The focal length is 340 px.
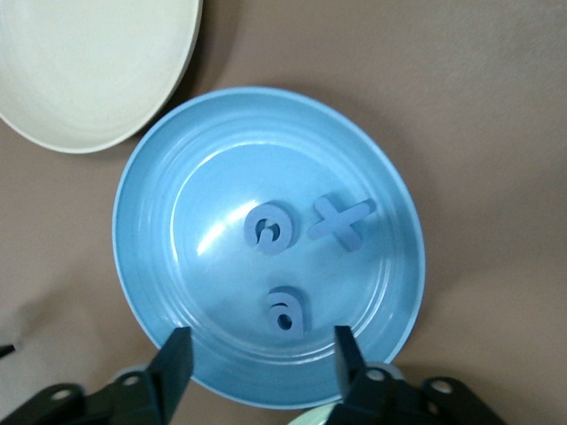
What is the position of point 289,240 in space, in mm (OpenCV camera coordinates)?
(2, 16, 203)

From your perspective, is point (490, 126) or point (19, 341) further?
point (19, 341)

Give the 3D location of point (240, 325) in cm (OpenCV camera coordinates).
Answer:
(-3.0, 7.5, 23.1)

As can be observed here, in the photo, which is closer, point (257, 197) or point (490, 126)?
point (490, 126)

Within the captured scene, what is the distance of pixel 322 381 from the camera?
0.690 feet

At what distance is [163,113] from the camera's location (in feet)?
0.740

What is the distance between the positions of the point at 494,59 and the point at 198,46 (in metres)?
0.168

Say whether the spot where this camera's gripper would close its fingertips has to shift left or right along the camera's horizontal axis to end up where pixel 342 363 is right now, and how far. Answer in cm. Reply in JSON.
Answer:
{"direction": "right", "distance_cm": 3.2}

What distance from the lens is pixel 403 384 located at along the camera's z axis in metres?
0.114

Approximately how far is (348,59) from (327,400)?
200 mm

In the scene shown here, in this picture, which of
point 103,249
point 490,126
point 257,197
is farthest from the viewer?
point 103,249

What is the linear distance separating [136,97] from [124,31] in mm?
44

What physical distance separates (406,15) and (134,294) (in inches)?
9.40

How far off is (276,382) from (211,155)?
0.499 ft

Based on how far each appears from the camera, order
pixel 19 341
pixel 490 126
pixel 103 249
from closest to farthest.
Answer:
1. pixel 490 126
2. pixel 103 249
3. pixel 19 341

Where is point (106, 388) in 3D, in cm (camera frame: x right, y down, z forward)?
(-5.7, 5.6, 10.9)

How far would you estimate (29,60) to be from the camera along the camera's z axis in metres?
0.250

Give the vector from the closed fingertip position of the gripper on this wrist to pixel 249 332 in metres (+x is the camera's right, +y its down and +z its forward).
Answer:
(-0.013, 0.020, 0.066)

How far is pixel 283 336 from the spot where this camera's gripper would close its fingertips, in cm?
5.7

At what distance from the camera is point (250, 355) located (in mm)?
230

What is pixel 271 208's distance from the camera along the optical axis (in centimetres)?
20.4

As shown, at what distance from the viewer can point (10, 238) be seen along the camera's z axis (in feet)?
0.994

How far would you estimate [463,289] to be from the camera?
19.4 cm

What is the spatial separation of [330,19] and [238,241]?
5.56 inches

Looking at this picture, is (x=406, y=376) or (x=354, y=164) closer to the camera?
(x=354, y=164)

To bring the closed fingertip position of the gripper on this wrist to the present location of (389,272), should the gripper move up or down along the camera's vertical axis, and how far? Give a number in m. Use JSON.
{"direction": "up", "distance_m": 0.027}

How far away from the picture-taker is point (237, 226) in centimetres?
22.0
